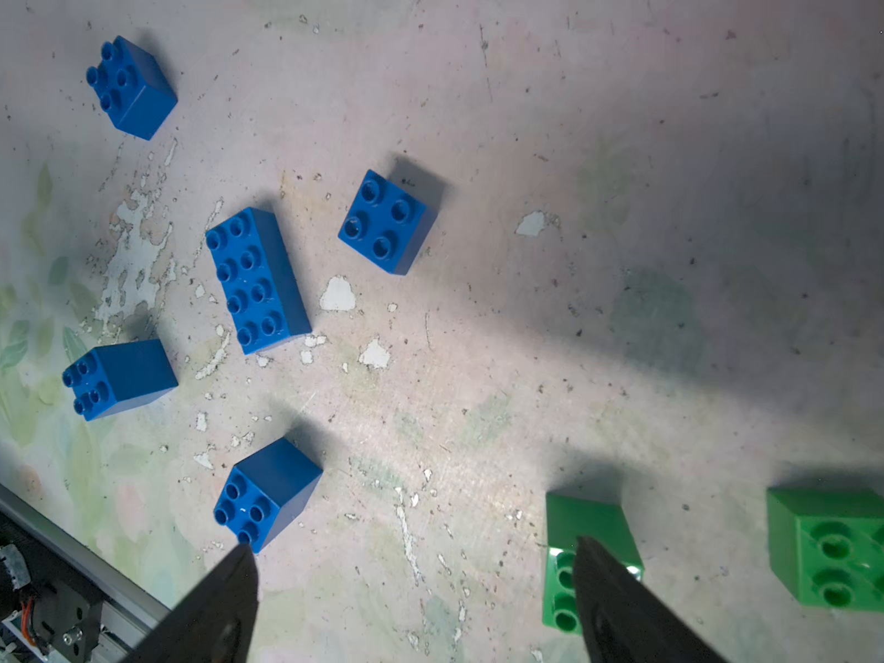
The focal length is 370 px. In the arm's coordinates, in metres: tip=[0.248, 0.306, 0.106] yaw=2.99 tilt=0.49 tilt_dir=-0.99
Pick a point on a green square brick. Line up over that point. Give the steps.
Green square brick: pixel (844, 540)
Spot straight below the gripper: (472, 433)
Offset right in the image: about 0.129 m
Offset up in the image: about -0.014 m
Image right, in the arm's axes = (cos(yaw), sin(yaw)) = (cos(2.99), sin(2.99)) = (-0.989, 0.151)
Image up, in the arm's axes = (-sin(yaw), cos(yaw)) = (-0.151, -0.989)
Move = offset right * image right + offset up * image up = 0.129 * (-0.989, 0.151) + (-0.014) * (-0.151, -0.989) = (-0.125, 0.033) m
Target = tip + move = (0.248, 0.306) + (-0.125, 0.033) = (0.123, 0.339) m
Distance to move = sqrt((-0.125)^2 + 0.033^2) = 0.129 m
Already lined up (within 0.02 m)? 0.129 >= 0.02, so no
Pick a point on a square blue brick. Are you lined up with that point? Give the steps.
Square blue brick: pixel (122, 376)
Spot straight below the gripper: (472, 433)
Offset right in the image: about -0.196 m
Offset up in the image: about 0.019 m
Image right, in the arm's axes = (cos(yaw), sin(yaw)) = (cos(2.99), sin(2.99)) = (-0.989, 0.151)
Image up, in the arm's axes = (-sin(yaw), cos(yaw)) = (-0.151, -0.989)
Move = offset right * image right + offset up * image up = -0.196 * (-0.989, 0.151) + 0.019 * (-0.151, -0.989) = (0.191, -0.048) m
Target = tip + move = (0.248, 0.306) + (0.191, -0.048) = (0.439, 0.258) m
Distance to move = sqrt(0.191^2 + (-0.048)^2) = 0.197 m
Lined up (within 0.02 m)? 0.197 >= 0.02, so no
